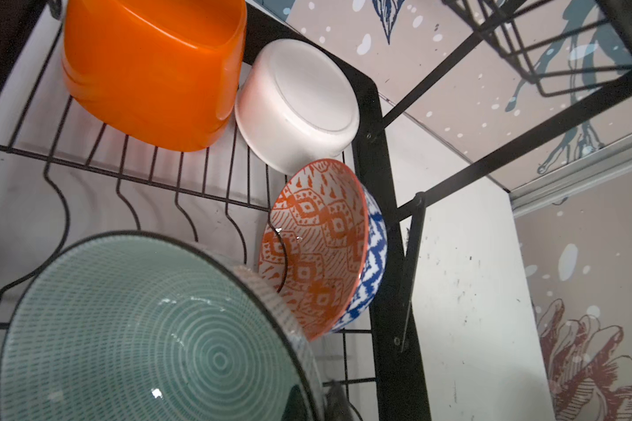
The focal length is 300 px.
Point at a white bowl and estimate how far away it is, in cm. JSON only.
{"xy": [296, 101], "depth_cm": 23.5}
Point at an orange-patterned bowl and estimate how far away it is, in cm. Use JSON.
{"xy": [319, 212], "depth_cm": 25.0}
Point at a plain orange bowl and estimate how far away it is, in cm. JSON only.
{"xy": [155, 24], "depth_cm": 15.8}
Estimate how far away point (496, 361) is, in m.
0.389
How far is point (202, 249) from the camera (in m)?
0.087
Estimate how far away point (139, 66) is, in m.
0.171
